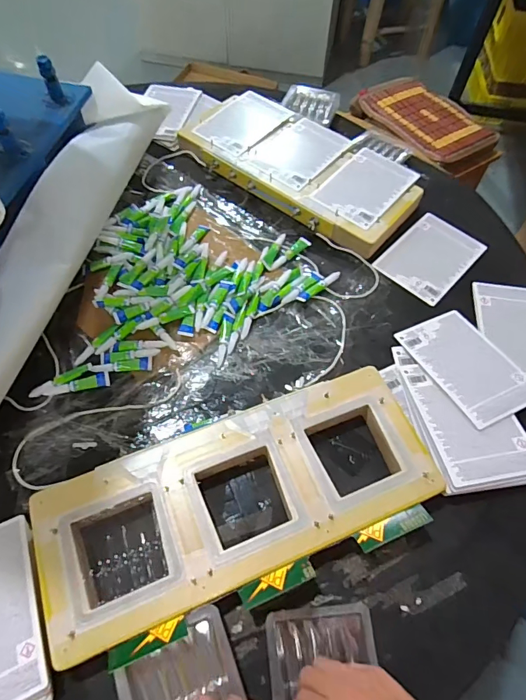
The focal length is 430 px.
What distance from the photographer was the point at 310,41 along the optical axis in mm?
2131

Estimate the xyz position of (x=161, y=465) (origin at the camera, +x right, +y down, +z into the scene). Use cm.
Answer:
(-11.3, 12.7, 47.5)

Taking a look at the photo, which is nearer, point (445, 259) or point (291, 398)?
point (291, 398)

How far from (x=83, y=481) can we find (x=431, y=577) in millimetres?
391

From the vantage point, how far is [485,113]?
87.02 inches

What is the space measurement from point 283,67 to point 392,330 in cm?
216.6

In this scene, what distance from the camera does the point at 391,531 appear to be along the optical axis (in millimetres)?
449

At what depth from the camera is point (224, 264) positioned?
2.140 ft

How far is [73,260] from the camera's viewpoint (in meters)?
0.591

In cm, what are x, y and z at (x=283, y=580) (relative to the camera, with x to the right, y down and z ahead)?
(2.0, 22.8, 42.4)

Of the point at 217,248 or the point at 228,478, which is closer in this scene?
the point at 228,478

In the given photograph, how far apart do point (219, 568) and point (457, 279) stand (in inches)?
21.00

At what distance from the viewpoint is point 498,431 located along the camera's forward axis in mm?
519

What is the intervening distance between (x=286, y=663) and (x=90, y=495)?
258mm

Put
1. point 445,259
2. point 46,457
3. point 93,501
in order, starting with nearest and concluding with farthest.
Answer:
point 93,501 < point 46,457 < point 445,259

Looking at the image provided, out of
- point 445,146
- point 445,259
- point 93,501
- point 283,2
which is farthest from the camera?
point 283,2

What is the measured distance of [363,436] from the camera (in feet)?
1.778

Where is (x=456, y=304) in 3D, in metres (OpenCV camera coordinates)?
(0.290, -0.068, 0.645)

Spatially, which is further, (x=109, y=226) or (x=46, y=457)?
(x=109, y=226)

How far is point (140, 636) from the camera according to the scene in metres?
0.400

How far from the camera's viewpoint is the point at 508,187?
6.693 feet

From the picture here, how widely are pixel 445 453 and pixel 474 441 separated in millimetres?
39

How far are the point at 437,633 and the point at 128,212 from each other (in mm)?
698
